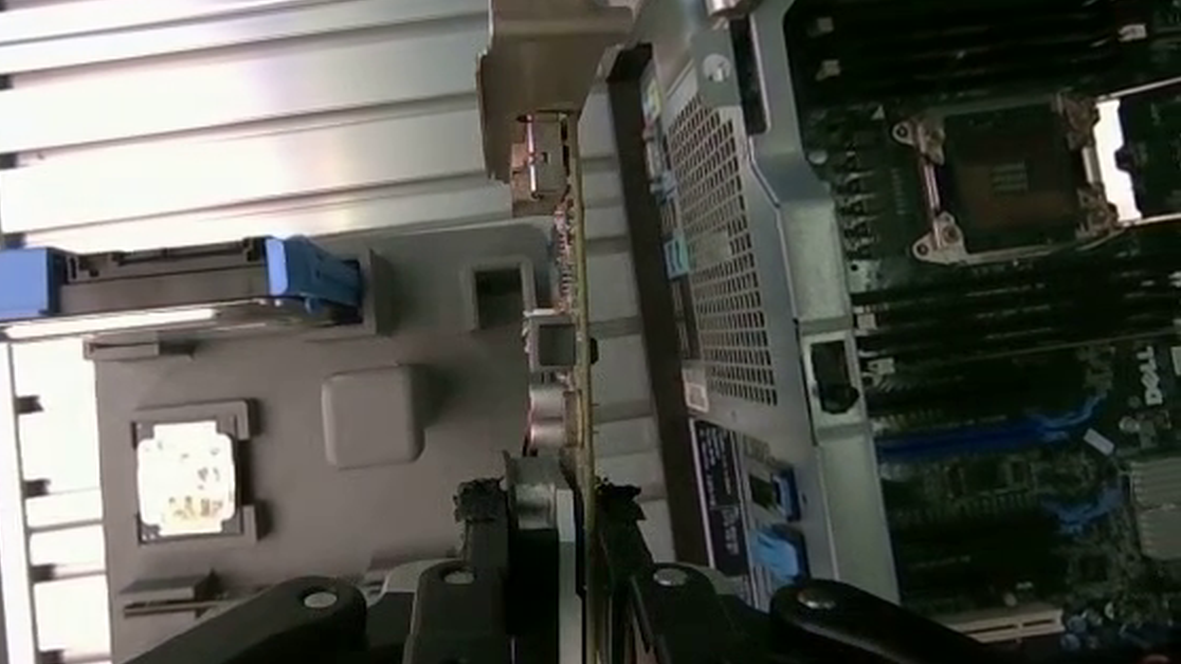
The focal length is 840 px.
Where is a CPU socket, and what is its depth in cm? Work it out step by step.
Position in the image: (1010, 182)
Edge pixels: (924, 193), (1097, 162)
Span in pixels = √((1097 − 924)² + (193 − 162)²) = 176 px
True span ≈ 8.3 cm
Distance from the camera = focal length × true span / span in pixels = 840 × 8.3 / 176 = 39.6 cm
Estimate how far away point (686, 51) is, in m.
0.321
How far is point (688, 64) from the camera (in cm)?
31.0
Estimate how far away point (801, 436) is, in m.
0.240
